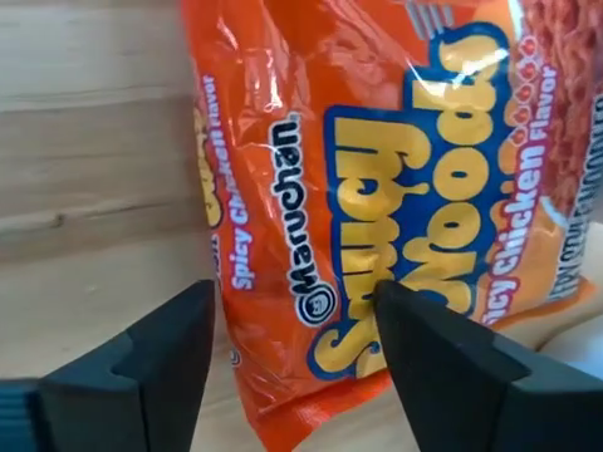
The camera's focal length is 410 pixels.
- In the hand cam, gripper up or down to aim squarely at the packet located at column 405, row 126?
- Up.
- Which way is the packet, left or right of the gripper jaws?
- Right.
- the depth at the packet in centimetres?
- 8.9 centimeters.
